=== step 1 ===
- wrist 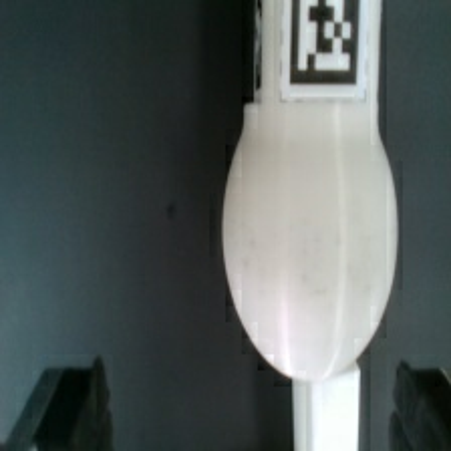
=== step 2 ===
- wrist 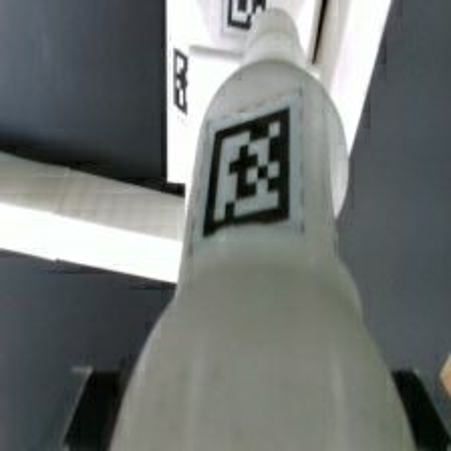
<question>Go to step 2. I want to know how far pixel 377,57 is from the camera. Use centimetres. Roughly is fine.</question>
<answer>The camera is 20 cm from pixel 377,57.</answer>
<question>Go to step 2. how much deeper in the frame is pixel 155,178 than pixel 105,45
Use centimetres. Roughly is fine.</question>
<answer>Something like 3 cm.</answer>
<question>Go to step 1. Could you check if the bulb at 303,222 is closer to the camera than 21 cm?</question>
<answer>Yes</answer>
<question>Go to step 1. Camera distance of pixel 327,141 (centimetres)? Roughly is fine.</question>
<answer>It's about 9 cm away.</answer>
